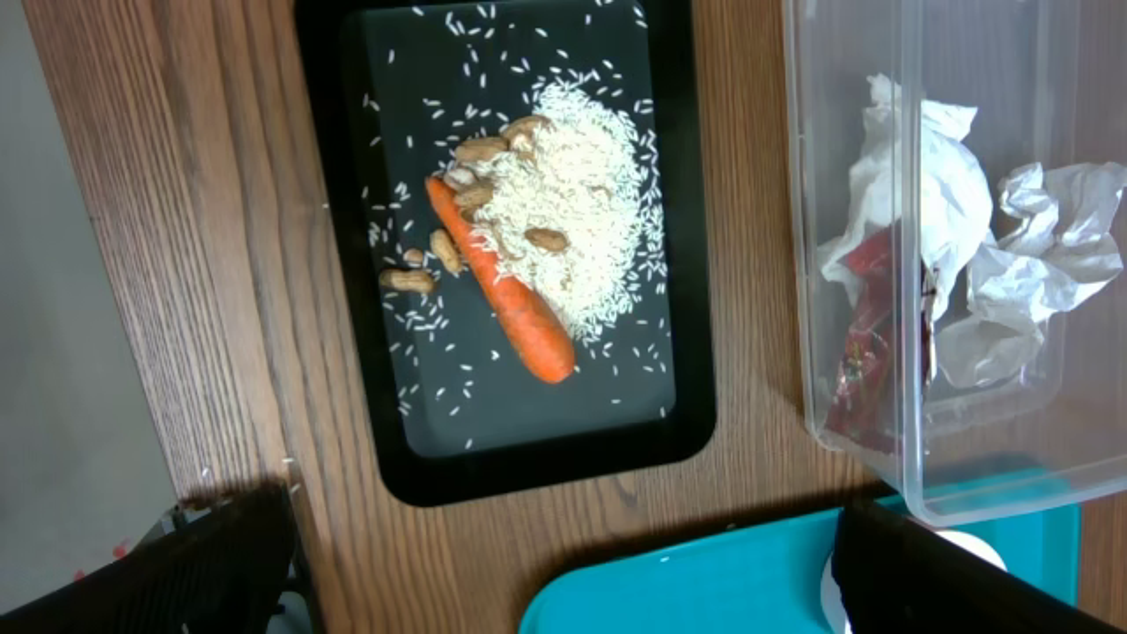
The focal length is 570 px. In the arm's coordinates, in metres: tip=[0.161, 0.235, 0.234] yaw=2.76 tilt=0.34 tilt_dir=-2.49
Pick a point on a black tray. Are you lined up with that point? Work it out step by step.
Black tray: pixel (624, 420)
Spot straight below the gripper: (488, 310)
Error right in the picture ≈ 0.083 m
Error up in the picture ≈ -0.071 m
Picture right, in the arm's axes = (cos(yaw), sin(yaw)) = (cos(2.76), sin(2.76)) = (-0.928, 0.372)
Picture up, in the arm's axes = (-sin(yaw), cos(yaw)) = (-0.372, -0.928)
Move = error right × picture right + error up × picture up = 0.083 × (-0.928, 0.372) + (-0.071) × (-0.372, -0.928) = (-0.051, 0.097) m
Target = tip + move = (0.161, 0.235) + (-0.051, 0.097) = (0.110, 0.332) m
Distance to move = √((-0.051)² + 0.097²) = 0.110 m
Lined up (within 0.02 m)? 0.110 ≥ 0.02, so no
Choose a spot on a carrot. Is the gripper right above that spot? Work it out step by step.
Carrot: pixel (537, 337)
Spot straight below the gripper: (488, 310)
Error right in the picture ≈ 0.025 m
Error up in the picture ≈ -0.012 m
Picture right, in the arm's axes = (cos(yaw), sin(yaw)) = (cos(2.76), sin(2.76)) = (-0.928, 0.372)
Picture up, in the arm's axes = (-sin(yaw), cos(yaw)) = (-0.372, -0.928)
Move = error right × picture right + error up × picture up = 0.025 × (-0.928, 0.372) + (-0.012) × (-0.372, -0.928) = (-0.019, 0.020) m
Target = tip + move = (0.161, 0.235) + (-0.019, 0.020) = (0.142, 0.255) m
Distance to move = √((-0.019)² + 0.020²) = 0.028 m
Lined up (within 0.02 m)? 0.028 ≥ 0.02, so no
